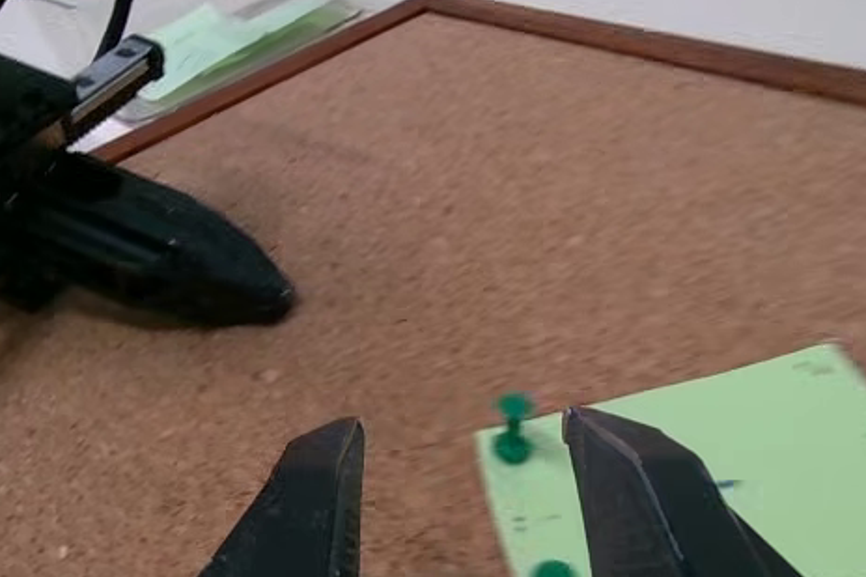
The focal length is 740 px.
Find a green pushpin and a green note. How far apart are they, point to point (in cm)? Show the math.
Green pushpin: pixel (510, 445), depth ≈ 14.6 cm
Green note: pixel (842, 486), depth ≈ 12.6 cm
Difference in the image plane ≈ 5.4 cm
Depth difference = 14.6 − 12.6 = 2.0 cm
Distance = √(difference in the image plane² + depth difference²) = √(5.4² + 2.0²) = 5.8 cm
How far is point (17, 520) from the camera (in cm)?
15.8
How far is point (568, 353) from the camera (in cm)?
16.1
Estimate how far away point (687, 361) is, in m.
0.15
